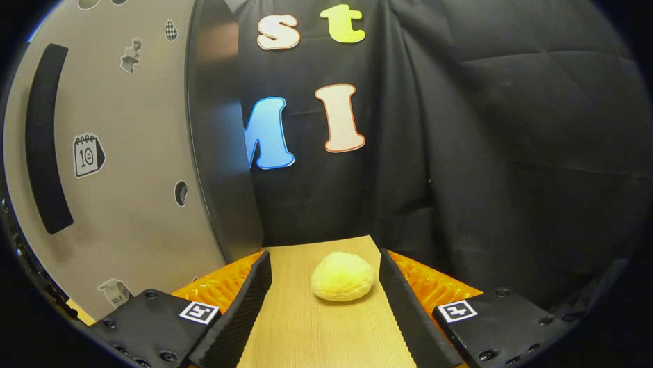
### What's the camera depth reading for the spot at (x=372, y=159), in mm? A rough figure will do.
884 millimeters

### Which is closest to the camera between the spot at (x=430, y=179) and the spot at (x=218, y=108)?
the spot at (x=218, y=108)

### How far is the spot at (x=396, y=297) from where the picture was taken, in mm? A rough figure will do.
107 millimeters

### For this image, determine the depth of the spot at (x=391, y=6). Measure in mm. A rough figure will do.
708 millimeters

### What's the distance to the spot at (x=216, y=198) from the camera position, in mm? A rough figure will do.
375 millimeters

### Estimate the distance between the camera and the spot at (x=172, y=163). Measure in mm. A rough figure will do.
265 millimeters

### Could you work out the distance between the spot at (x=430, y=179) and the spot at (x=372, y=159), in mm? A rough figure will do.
255 millimeters

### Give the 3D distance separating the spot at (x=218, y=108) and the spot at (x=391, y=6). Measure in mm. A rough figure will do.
995 millimeters

